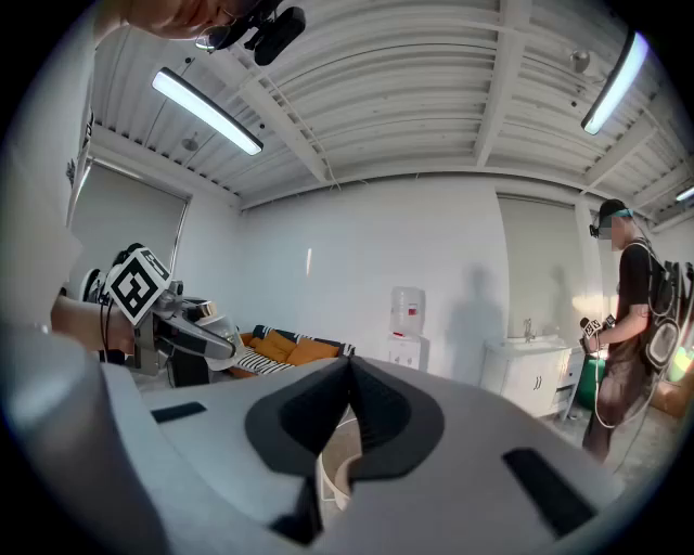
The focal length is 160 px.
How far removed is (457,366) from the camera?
1456 millimetres

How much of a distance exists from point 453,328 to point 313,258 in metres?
1.917

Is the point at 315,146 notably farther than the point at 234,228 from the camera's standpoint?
No

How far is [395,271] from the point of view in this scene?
1821 millimetres

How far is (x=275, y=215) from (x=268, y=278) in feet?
3.595

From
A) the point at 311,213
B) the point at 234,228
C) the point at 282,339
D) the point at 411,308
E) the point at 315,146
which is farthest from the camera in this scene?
the point at 234,228

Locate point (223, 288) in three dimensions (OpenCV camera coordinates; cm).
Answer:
(-228.3, 22.2, 257.9)

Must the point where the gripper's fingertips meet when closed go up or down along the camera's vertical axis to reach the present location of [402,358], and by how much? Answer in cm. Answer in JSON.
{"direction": "down", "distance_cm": 70.2}

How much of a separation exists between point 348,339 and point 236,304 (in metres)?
2.241

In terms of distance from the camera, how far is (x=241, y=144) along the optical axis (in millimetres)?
1190

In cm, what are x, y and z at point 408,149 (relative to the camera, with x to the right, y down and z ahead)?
(71.4, -153.4, 161.4)

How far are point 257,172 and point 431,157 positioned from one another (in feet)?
8.133

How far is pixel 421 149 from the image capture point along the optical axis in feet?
5.186

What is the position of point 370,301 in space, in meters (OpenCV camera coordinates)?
(0.250, 0.293, 1.881)

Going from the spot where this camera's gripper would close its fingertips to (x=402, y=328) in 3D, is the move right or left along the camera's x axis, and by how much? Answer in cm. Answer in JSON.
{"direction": "right", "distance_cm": 52.4}

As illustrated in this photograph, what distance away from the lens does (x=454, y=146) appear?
1430mm

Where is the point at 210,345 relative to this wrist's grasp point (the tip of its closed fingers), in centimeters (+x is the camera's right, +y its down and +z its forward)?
(-16.7, 3.4, 5.6)

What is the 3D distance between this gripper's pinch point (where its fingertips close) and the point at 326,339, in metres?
2.065

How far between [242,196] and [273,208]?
85.7 cm

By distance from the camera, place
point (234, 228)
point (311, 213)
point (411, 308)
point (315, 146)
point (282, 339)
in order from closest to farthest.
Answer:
point (411, 308)
point (315, 146)
point (282, 339)
point (311, 213)
point (234, 228)

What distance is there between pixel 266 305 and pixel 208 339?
2.567m

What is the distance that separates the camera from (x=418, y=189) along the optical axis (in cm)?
182.5

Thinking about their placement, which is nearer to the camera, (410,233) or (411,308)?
(411,308)

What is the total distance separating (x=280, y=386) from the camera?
0.212 feet

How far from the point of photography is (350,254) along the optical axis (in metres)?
2.039

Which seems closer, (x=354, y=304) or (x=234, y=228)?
(x=354, y=304)

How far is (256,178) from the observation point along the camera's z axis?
2.246m
